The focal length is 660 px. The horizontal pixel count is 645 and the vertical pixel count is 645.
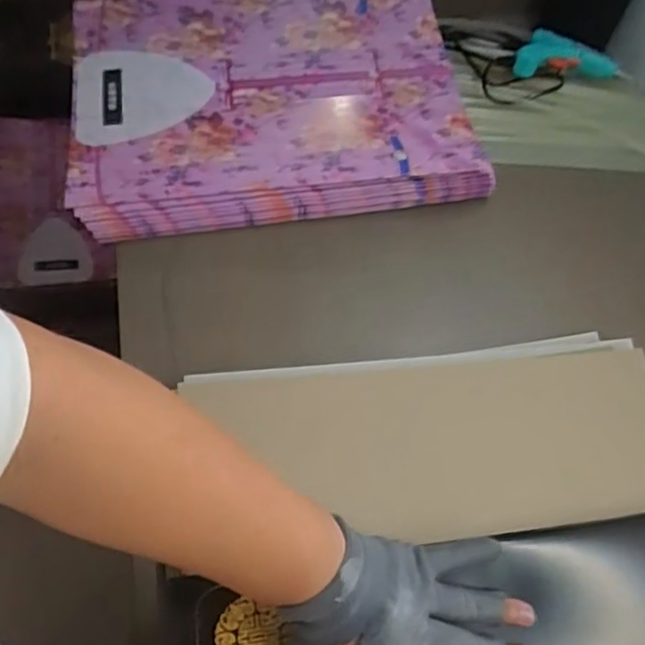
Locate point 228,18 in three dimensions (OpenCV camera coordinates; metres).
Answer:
(-0.103, -0.335, 0.738)

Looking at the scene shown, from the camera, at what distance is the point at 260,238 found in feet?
2.07

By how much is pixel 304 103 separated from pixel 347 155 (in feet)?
0.30

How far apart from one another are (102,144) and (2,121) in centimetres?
86.4

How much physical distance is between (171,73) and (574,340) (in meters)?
0.49

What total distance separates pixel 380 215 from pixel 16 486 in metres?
0.46

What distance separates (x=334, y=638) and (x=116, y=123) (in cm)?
53.1

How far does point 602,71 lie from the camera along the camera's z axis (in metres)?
0.76

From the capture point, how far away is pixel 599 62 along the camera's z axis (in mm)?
758

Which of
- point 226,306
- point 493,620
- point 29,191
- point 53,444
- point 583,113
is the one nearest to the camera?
point 53,444

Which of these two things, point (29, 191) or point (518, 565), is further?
point (29, 191)

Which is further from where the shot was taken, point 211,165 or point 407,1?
point 407,1

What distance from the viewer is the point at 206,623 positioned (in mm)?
425

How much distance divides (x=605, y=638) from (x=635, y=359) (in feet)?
0.75

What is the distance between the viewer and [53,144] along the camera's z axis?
1.32 metres

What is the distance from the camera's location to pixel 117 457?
0.28 m

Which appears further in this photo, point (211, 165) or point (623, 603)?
point (211, 165)

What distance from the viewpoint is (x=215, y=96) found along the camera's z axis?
0.69m

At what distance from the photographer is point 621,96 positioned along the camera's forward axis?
0.76 metres

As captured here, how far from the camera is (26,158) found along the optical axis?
1.31 m

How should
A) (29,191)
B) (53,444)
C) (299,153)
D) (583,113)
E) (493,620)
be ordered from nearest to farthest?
1. (53,444)
2. (493,620)
3. (299,153)
4. (583,113)
5. (29,191)

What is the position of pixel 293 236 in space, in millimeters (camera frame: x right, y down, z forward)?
(-28, -82, 634)

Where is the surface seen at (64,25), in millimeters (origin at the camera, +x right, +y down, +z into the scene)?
(-555, -639, 1439)
